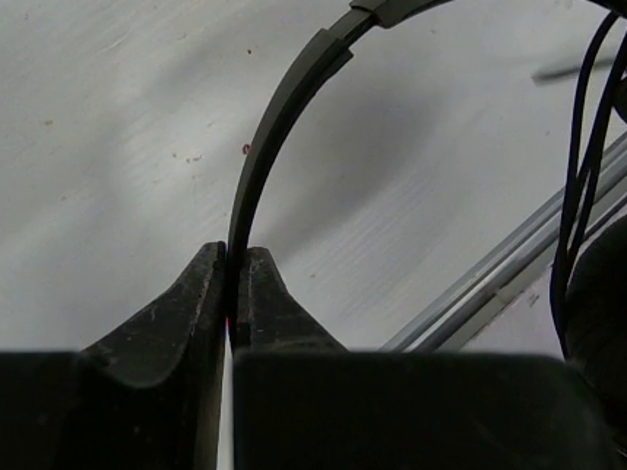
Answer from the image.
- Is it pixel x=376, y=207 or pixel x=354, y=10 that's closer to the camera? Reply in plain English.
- The nearer to the camera, of pixel x=376, y=207 and pixel x=354, y=10, is pixel x=354, y=10.
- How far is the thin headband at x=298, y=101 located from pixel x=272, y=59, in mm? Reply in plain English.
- As the crow flies, the thin headband at x=298, y=101 to pixel x=272, y=59 is 120mm.
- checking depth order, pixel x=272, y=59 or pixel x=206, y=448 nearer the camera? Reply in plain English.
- When pixel x=272, y=59 and pixel x=206, y=448 are compared by distance to the camera, the closer is pixel x=206, y=448.
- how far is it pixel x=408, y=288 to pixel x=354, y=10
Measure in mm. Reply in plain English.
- The actual distance between pixel x=408, y=288 and pixel x=354, y=10 is close to 216mm.
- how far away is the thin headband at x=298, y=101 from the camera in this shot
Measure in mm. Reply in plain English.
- The estimated depth of the thin headband at x=298, y=101 from the camera is 114mm.
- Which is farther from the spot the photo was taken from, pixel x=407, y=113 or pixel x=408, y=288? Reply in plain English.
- In terms of distance to the camera, between pixel x=407, y=113 and pixel x=408, y=288 the larger belongs to pixel x=408, y=288.
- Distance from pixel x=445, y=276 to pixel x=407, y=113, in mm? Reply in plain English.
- The actual distance between pixel x=407, y=113 and pixel x=445, y=276 is close to 101mm.
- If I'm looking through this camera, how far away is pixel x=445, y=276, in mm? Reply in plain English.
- Relative to the camera, pixel x=445, y=276 sits at a depth of 325mm.
